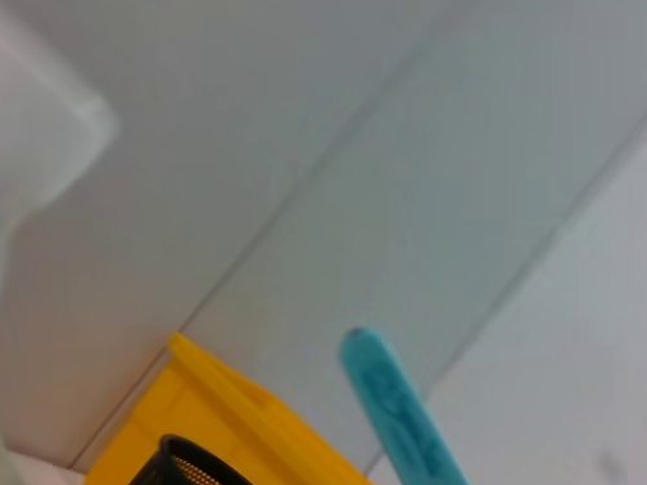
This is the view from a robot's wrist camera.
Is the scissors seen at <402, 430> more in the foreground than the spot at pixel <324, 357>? Yes
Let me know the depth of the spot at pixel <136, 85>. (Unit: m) 0.439 m
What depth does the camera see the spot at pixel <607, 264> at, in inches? 34.6 in
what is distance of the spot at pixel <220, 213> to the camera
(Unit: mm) 531 mm
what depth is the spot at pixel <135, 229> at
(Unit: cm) 48.8 cm
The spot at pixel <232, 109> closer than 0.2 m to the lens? No
